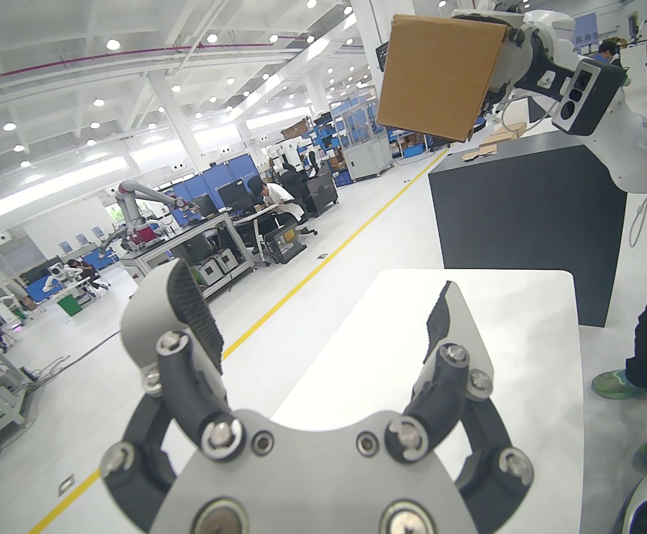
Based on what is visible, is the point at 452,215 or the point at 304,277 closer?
the point at 452,215

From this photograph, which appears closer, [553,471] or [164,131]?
[553,471]

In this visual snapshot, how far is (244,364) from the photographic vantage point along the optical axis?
1844 millimetres

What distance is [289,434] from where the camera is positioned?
5.7 centimetres

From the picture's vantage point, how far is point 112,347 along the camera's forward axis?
302.7 centimetres

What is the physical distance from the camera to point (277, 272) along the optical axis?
3.137 metres

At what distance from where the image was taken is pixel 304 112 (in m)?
6.879

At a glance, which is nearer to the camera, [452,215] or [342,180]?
[452,215]

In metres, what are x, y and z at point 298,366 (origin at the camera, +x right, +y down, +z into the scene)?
(-0.170, 0.669, 1.640)

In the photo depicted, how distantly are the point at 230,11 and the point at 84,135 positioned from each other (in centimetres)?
479.9

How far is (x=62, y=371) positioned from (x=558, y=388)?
487.3cm

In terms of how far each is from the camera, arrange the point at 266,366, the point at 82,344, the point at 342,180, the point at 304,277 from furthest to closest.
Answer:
the point at 342,180 > the point at 82,344 > the point at 304,277 > the point at 266,366

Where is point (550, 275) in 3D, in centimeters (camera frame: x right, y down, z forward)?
(64.0, 2.2, 67.5)

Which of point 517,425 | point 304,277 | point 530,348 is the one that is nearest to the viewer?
point 517,425

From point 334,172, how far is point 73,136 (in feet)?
22.081

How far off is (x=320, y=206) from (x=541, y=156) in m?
3.891

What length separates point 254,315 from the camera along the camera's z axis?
242.5 centimetres

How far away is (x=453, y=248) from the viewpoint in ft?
4.403

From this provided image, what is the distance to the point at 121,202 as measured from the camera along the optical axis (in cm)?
280.9

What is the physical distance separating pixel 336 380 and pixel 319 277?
199.8 centimetres

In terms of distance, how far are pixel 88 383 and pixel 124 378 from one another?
651mm

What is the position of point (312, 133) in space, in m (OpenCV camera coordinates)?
(-0.282, -3.319, 6.112)

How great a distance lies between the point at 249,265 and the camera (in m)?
3.426
